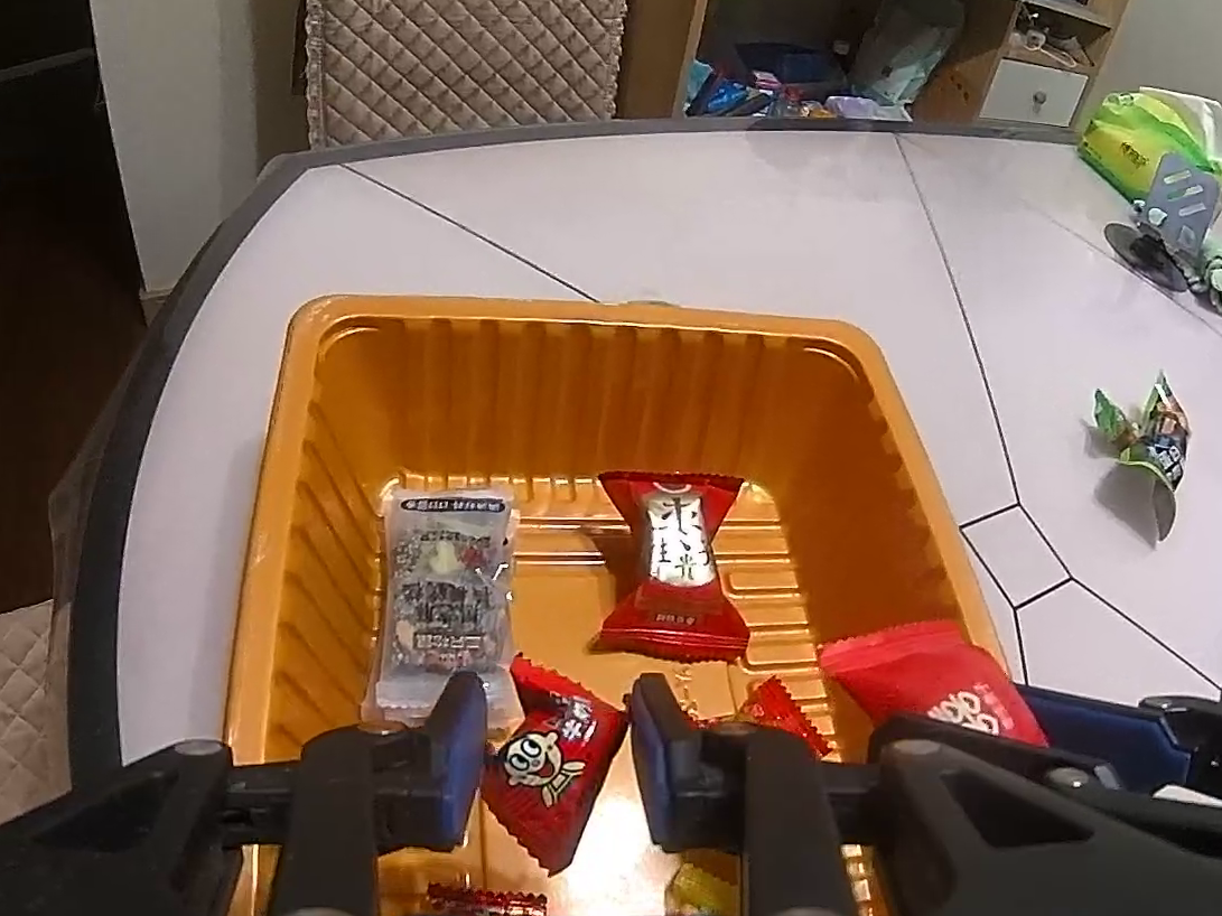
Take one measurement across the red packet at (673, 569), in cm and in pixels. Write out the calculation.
Actual span ≈ 6.3 cm
Endpoints: (672, 657), (675, 476)
Span in pixels = √((675 - 672)² + (657 - 476)²) = 181 px
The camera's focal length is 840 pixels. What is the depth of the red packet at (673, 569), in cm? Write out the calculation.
Distance from the camera = focal length · actual span / span in pixels = 840 · 6.3 / 181 = 29.2 cm
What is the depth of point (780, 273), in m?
0.444
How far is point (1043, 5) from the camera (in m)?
1.041
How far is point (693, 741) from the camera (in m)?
0.109
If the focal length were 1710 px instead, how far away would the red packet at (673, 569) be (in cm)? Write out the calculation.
Distance from the camera = focal length · actual span / span in pixels = 1710 · 6.3 / 181 = 59.5 cm
